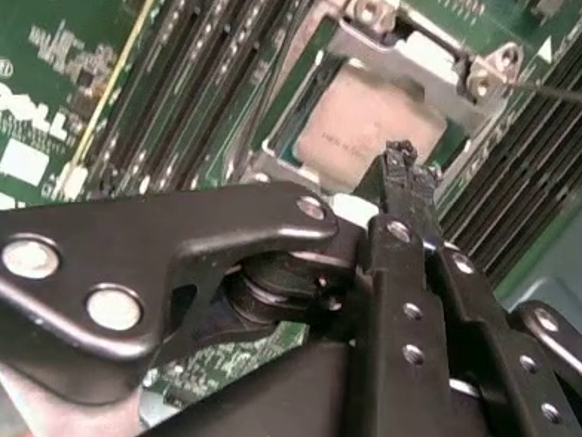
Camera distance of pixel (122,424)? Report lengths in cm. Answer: Roughly 7.0 centimeters
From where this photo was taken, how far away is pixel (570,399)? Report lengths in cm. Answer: Roughly 10.5 centimeters
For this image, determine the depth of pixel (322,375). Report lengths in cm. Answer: Roughly 8.1 centimeters
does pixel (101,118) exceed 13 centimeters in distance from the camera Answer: Yes
